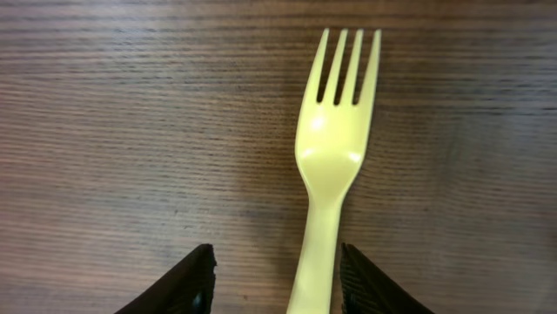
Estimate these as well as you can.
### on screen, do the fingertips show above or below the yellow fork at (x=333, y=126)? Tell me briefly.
The fingertips appear below the yellow fork at (x=333, y=126) in the picture.

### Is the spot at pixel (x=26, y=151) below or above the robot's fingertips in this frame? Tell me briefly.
In the frame, the spot at pixel (x=26, y=151) is above the robot's fingertips.

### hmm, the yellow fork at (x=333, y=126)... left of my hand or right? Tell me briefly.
Confirmed: right.

